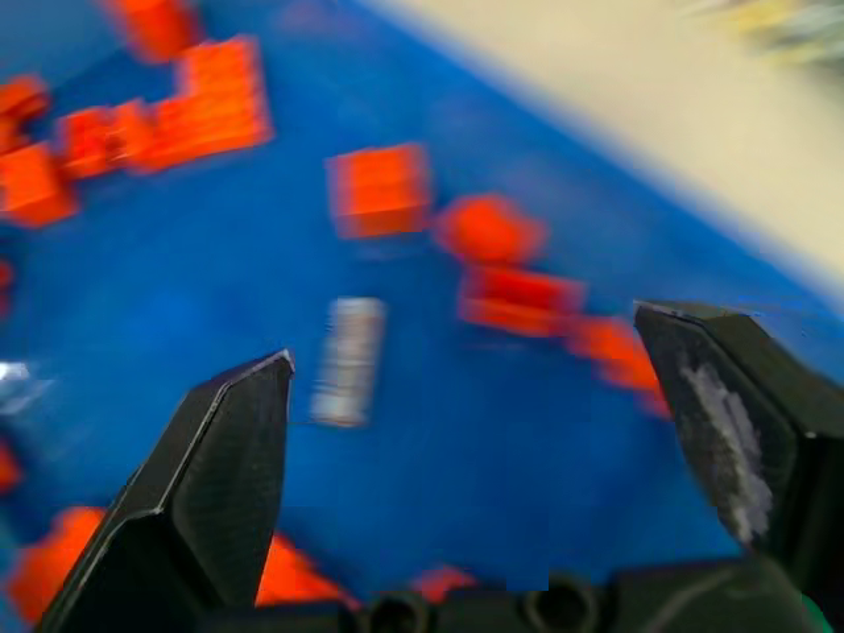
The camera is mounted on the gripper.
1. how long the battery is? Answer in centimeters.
4.8 centimeters.
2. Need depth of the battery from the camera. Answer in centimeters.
18.2 centimeters.
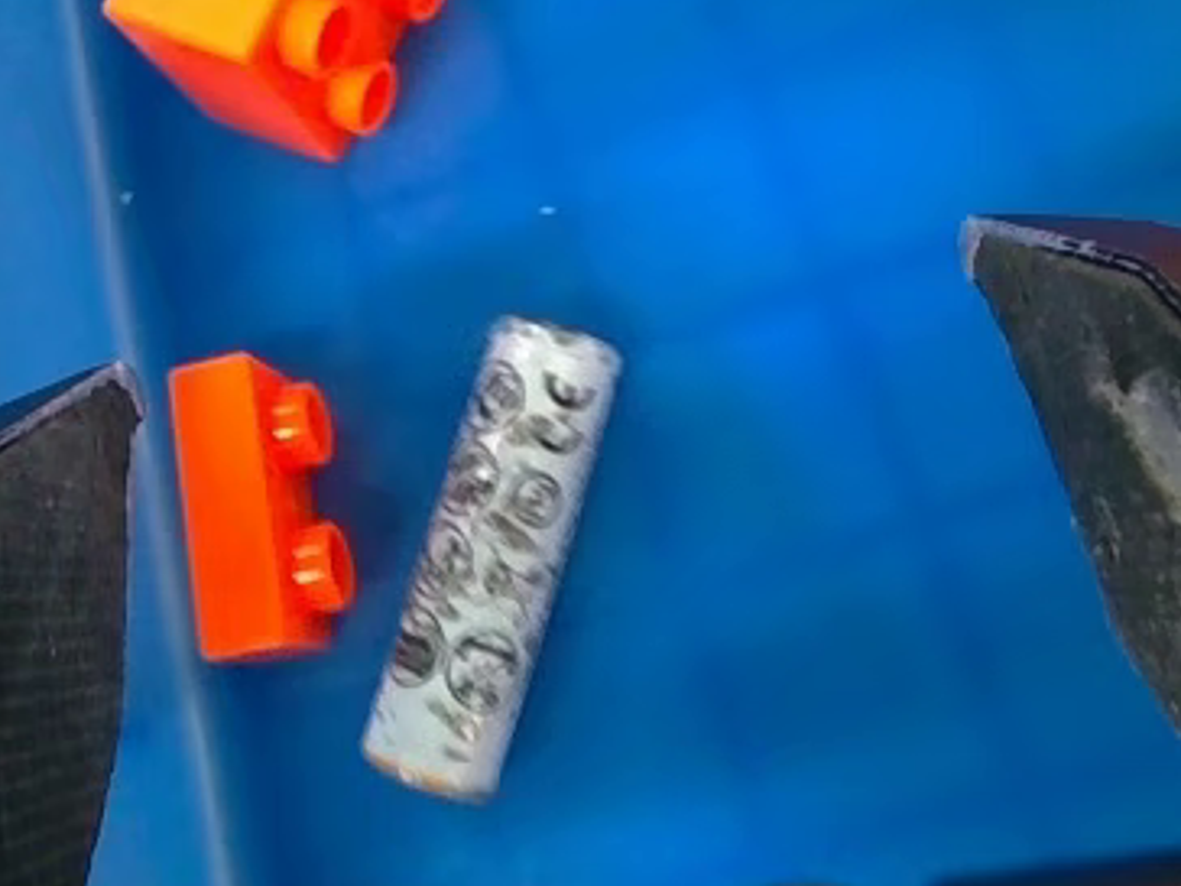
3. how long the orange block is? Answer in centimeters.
3.3 centimeters.
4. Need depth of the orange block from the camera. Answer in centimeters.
14.0 centimeters.
